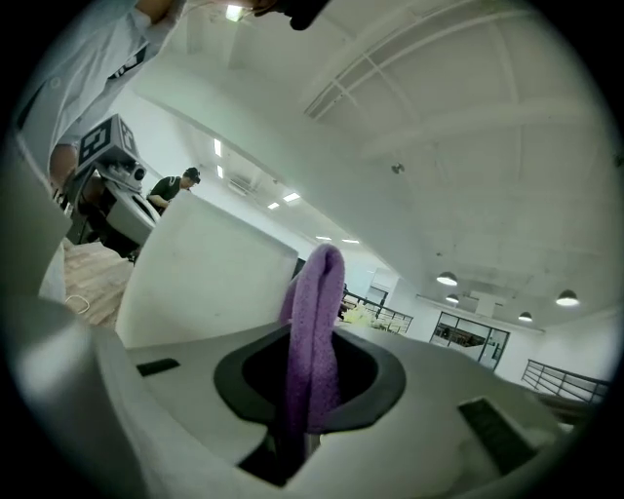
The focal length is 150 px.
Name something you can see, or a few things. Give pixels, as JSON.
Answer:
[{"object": "cloth", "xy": [315, 341]}, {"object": "lamp shade", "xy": [205, 284]}]

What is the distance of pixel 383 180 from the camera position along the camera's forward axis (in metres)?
2.61

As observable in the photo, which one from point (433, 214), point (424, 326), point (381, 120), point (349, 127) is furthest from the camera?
point (424, 326)

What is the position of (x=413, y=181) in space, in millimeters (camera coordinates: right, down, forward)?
(1834, -1175, 2263)

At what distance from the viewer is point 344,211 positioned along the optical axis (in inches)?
108.25

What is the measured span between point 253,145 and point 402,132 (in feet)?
7.24

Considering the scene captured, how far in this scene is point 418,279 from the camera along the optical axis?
4707 millimetres

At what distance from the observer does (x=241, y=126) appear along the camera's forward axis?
1.65 m

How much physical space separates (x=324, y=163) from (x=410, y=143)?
4.708 ft

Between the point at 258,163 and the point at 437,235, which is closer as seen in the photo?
the point at 258,163

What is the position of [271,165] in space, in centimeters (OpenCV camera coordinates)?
(-63.2, -120.2, 198.2)

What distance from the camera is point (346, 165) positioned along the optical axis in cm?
243.8

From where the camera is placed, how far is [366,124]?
180.4 centimetres

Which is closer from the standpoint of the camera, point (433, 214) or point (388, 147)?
point (388, 147)

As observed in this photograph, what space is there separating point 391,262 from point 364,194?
214.7 centimetres

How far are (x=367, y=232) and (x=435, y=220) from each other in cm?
159.3

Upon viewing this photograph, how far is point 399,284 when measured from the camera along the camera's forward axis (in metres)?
4.69

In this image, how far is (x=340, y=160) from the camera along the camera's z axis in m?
2.37
